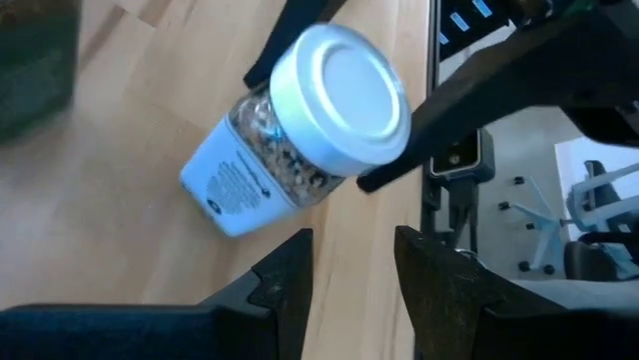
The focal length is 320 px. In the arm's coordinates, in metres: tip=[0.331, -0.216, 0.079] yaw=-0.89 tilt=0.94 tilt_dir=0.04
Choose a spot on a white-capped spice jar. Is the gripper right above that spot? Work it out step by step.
White-capped spice jar: at (316, 128)
Going straight down, the gripper lands at: (241, 262)
Offset right in the image ≈ -0.034 m, ignoring height (the point only appears right of the landing spot because of the viewpoint)
Offset up in the image ≈ 0.020 m
Image right, in the arm's axes = (cos(yaw), sin(yaw)) = (cos(-0.89), sin(-0.89)) = (0.629, -0.777)
Image up, in the arm's axes = (-sin(yaw), cos(yaw)) = (0.777, 0.629)
Move = offset right × image right + offset up × image up = -0.034 × (0.629, -0.777) + 0.020 × (0.777, 0.629) = (-0.006, 0.039) m
New position = tip + move = (0.331, -0.216) + (-0.006, 0.039) = (0.325, -0.177) m
Length of the move = √((-0.006)² + 0.039²) = 0.039 m
Lined up (within 0.02 m)? 0.039 ≥ 0.02, so no
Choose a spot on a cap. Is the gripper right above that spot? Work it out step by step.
Cap: at (337, 94)
Going straight down, the gripper lands at: (241, 262)
Offset right in the image ≈ -0.028 m, ignoring height (the point only appears right of the landing spot because of the viewpoint)
Offset up in the image ≈ 0.032 m
Image right, in the arm's axes = (cos(yaw), sin(yaw)) = (cos(-0.89), sin(-0.89)) = (0.629, -0.777)
Image up, in the arm's axes = (-sin(yaw), cos(yaw)) = (0.777, 0.629)
Move = offset right × image right + offset up × image up = -0.028 × (0.629, -0.777) + 0.032 × (0.777, 0.629) = (0.007, 0.042) m
New position = tip + move = (0.331, -0.216) + (0.007, 0.042) = (0.338, -0.174) m
Length of the move = √(0.007² + 0.042²) = 0.043 m
Lined up (within 0.02 m)? 0.043 ≥ 0.02, so no
